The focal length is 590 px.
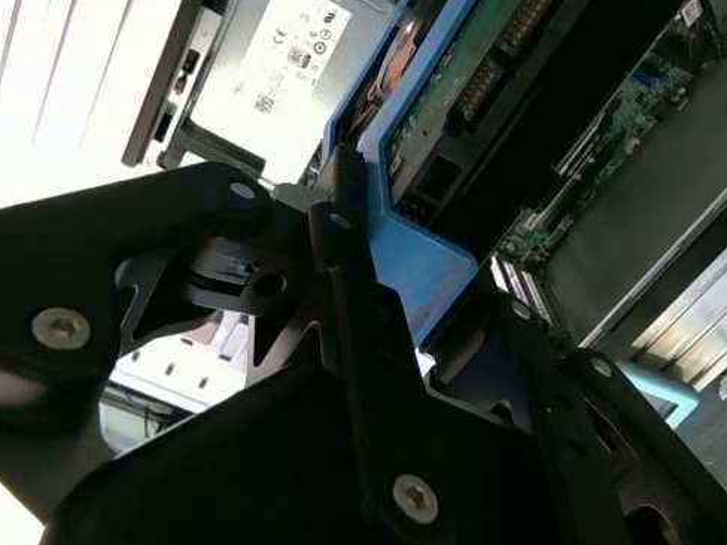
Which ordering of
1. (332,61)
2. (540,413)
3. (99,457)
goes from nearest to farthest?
(99,457), (540,413), (332,61)

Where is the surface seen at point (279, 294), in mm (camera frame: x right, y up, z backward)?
(-16, -4, -109)

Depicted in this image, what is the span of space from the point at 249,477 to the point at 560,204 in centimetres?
50.8

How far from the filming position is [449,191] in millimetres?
130

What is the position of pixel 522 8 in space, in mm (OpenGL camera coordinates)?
(31, 53, -115)

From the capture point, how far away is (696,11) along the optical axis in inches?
15.14

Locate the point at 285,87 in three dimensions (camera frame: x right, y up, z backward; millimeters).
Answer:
(-46, 108, -340)

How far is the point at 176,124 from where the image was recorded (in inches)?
13.47

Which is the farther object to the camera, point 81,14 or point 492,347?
point 81,14

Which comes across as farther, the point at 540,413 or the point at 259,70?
the point at 259,70

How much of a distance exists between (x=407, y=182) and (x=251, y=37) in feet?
0.76

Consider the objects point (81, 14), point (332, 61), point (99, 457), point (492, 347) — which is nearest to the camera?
point (99, 457)

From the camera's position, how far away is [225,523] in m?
0.06

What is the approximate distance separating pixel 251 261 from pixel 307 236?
1.2 centimetres

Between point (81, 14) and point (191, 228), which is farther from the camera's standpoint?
point (81, 14)

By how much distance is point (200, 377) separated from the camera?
0.66m

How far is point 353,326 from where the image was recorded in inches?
3.34

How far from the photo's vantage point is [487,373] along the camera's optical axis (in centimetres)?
11.5

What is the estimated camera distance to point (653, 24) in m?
0.11

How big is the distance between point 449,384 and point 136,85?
282mm

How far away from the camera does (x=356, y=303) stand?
0.09 metres

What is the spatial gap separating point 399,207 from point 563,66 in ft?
0.15

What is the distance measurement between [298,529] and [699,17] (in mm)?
450
